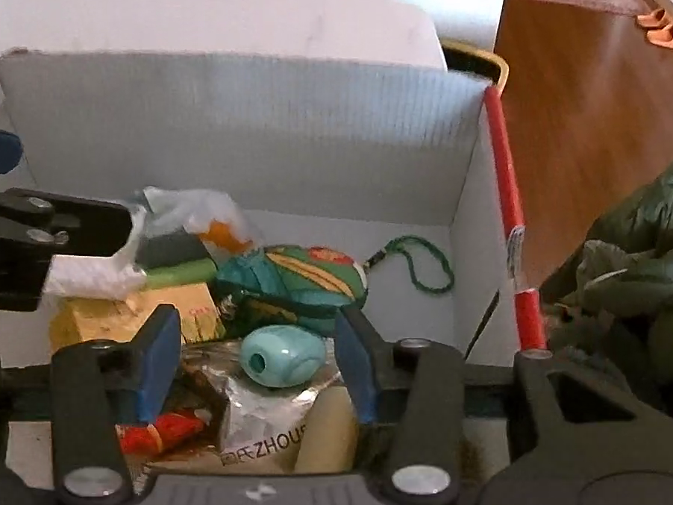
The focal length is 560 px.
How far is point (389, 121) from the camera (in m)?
0.28
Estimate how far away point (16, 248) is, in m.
0.12
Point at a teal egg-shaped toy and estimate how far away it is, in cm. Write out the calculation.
Pixel: (286, 355)
Edge pixels: (283, 324), (283, 388)
Size in pixels = 388 − 324 = 64 px
Actual size ≈ 2.6 cm
Distance from the camera = focal length × actual size / size in pixels = 560 × 2.6 / 64 = 22.8 cm
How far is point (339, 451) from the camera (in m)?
0.19
